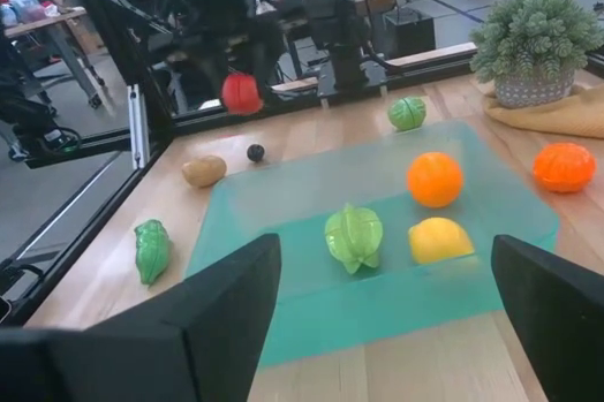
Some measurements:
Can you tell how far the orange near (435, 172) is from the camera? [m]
Looks like 0.349 meters.
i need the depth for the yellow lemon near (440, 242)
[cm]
Depth: 28.8 centimeters.
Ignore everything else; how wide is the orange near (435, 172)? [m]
It's about 0.052 meters across.
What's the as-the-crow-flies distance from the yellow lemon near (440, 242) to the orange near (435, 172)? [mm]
Around 84 millimeters, point to point.
